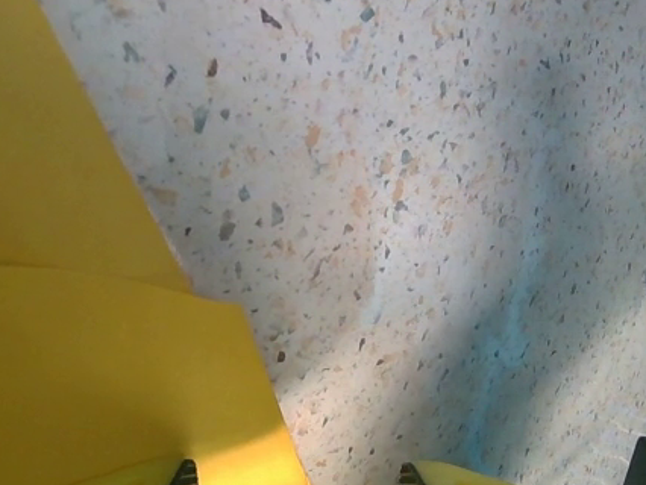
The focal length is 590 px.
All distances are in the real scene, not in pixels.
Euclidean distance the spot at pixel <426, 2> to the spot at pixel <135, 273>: 7.1 cm
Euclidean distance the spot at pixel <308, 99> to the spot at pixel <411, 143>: 2.9 cm
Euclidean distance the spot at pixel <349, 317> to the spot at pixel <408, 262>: 1.9 cm
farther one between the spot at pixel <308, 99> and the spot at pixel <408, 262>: the spot at pixel <408, 262>
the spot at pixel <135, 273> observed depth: 7.8 cm
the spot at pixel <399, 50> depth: 10.6 cm
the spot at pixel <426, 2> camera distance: 10.8 cm
